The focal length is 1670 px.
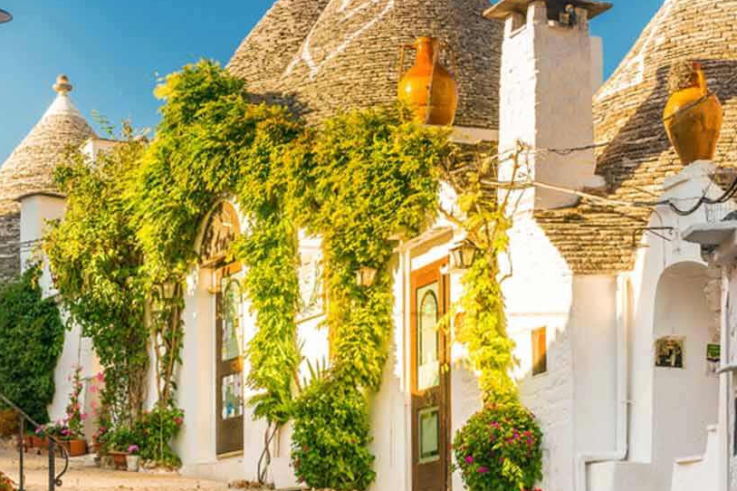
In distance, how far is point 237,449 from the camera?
2038 cm

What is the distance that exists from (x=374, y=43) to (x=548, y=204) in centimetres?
629

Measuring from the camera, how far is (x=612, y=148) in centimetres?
1650

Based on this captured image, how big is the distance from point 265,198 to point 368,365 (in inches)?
108

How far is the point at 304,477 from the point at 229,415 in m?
3.53

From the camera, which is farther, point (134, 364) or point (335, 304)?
point (134, 364)

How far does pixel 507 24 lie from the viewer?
1644cm

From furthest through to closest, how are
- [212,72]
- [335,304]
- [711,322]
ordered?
[212,72] > [335,304] > [711,322]

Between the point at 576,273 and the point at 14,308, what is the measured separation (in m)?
13.4

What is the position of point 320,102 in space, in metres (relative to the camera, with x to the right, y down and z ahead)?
(-0.57, -1.71, 20.04)

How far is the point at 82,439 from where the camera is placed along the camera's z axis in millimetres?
23740

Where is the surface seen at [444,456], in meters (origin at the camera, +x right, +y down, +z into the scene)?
(0.74, 2.06, 16.38)

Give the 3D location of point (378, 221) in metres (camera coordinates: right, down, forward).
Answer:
(0.10, -0.25, 17.05)

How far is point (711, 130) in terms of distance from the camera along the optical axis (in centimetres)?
1475

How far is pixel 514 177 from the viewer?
51.2 ft

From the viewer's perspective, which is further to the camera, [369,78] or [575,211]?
[369,78]

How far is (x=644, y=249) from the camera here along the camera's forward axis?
48.2 feet

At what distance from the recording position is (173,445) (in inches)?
848

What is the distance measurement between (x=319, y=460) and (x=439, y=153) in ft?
11.2

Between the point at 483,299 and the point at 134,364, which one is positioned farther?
the point at 134,364

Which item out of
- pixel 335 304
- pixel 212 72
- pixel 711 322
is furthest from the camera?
pixel 212 72

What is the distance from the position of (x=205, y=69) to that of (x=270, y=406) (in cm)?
480

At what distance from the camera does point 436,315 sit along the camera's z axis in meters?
16.8
